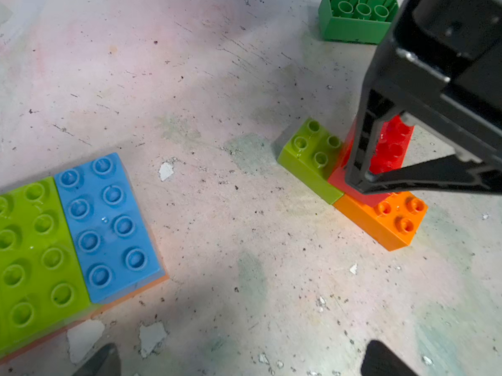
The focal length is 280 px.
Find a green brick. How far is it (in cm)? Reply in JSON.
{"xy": [308, 157], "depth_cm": 18.0}
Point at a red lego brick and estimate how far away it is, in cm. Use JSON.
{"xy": [394, 136], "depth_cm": 16.2}
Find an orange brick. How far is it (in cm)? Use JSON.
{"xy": [389, 222], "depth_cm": 17.3}
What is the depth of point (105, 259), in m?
0.129
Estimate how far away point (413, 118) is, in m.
0.089
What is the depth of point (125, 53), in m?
0.215
